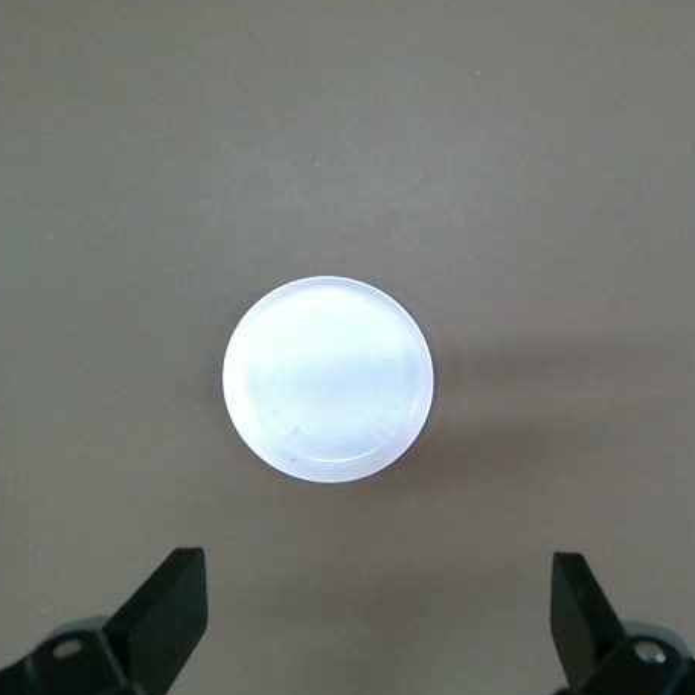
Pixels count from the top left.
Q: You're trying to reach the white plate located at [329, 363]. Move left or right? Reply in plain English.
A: It's left for the white plate.
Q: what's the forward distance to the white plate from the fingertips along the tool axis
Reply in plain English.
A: The white plate: 37.5 cm.
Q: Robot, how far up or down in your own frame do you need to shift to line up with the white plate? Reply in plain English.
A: Estimate: 0.6 cm up.
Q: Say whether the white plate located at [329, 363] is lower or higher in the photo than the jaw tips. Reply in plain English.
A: The white plate located at [329, 363] is higher in the photo.
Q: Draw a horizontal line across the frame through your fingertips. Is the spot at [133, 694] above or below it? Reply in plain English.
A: The spot at [133, 694] appears below the fingertips in the frame.
